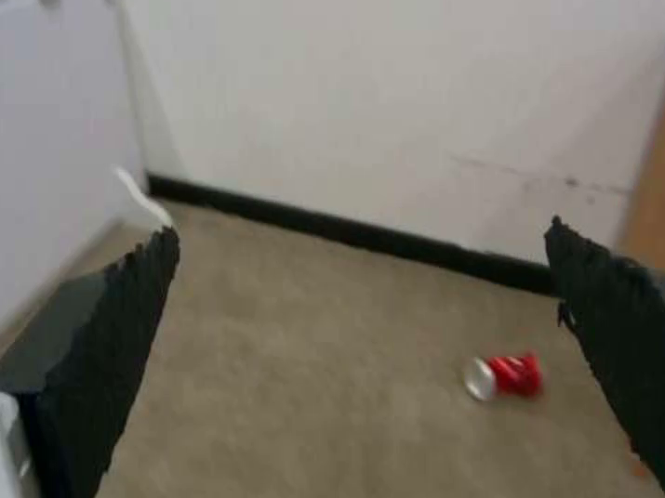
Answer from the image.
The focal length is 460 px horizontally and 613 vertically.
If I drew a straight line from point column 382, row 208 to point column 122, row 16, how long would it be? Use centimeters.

Around 66.6 centimeters.

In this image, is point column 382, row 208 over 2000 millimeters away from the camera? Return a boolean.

False

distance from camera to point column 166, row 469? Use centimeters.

Around 66.7 centimeters.

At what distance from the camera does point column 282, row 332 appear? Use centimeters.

Around 86.3 centimeters.

